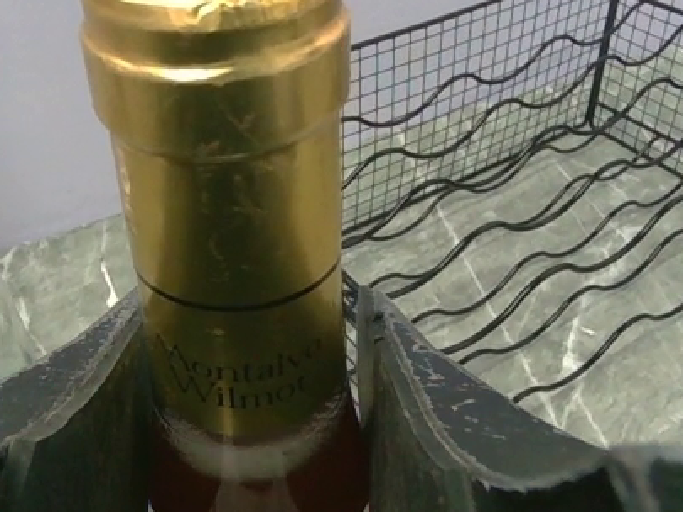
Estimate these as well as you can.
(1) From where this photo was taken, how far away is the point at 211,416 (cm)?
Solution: 10.0 centimeters
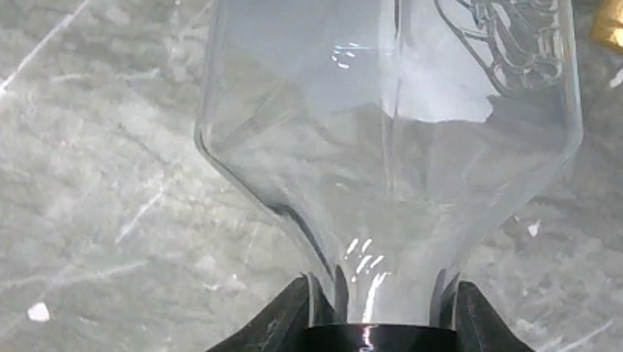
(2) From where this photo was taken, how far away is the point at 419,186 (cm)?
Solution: 12.0 centimeters
